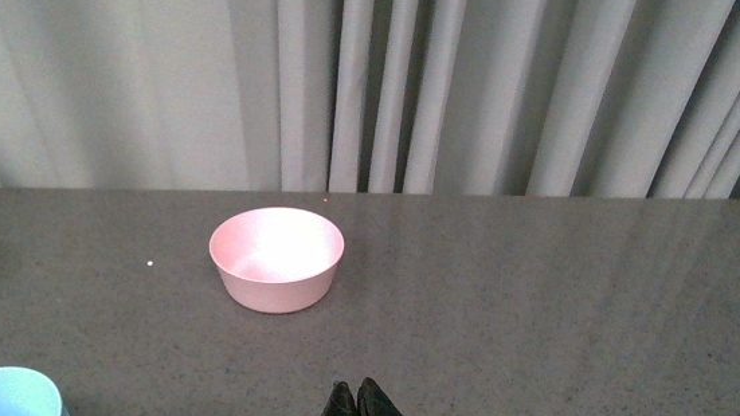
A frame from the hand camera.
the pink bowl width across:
113 mm.
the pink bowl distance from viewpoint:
533 mm.
